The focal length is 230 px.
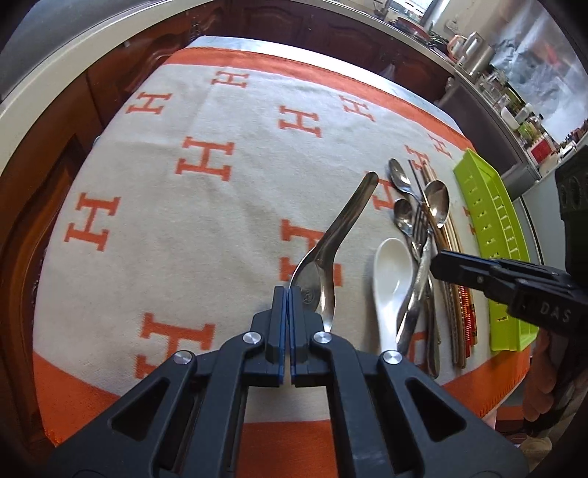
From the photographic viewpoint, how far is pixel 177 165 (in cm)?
16.4

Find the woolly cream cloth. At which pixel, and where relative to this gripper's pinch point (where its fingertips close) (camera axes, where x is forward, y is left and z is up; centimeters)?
[221, 206], offset (2.8, 4.9, 5.3)

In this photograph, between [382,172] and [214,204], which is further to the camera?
[382,172]

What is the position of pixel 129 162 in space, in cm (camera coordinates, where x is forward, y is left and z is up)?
(15.4, 13.7, 6.0)

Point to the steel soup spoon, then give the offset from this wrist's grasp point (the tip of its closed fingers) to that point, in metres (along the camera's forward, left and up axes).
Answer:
(331, 239), offset (0.023, -0.030, 0.029)

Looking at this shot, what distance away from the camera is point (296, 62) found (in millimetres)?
303

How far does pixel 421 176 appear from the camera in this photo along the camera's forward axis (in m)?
0.245

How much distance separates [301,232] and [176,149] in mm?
130

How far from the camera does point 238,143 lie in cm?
18.9

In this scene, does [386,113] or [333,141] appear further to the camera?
[386,113]

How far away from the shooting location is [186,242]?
0.141 metres

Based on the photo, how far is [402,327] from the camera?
0.146 meters

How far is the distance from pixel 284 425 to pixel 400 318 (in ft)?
0.376

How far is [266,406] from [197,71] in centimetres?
36.6

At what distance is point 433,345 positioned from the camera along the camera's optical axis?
0.480 ft

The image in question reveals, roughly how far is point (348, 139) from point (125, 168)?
22.8cm

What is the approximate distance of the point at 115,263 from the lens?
120mm

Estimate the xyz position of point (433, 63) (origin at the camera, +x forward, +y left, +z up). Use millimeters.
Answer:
(694, -706, 815)

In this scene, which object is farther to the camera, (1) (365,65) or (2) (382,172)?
(1) (365,65)
